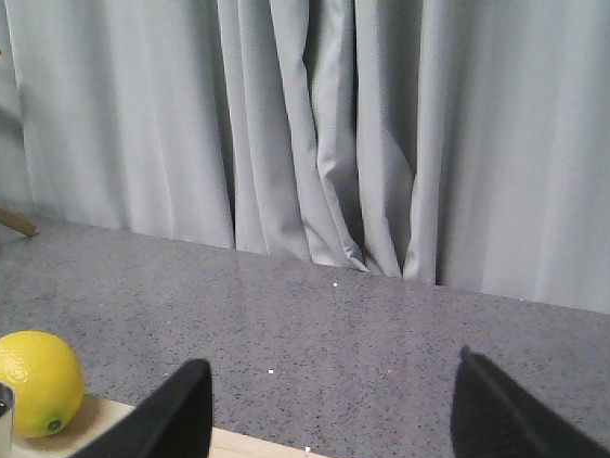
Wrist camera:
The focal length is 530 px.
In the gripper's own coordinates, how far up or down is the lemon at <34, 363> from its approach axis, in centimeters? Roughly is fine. 13 down
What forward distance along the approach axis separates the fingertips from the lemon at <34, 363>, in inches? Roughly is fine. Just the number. 9
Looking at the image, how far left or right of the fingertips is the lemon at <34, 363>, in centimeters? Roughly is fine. 20 left
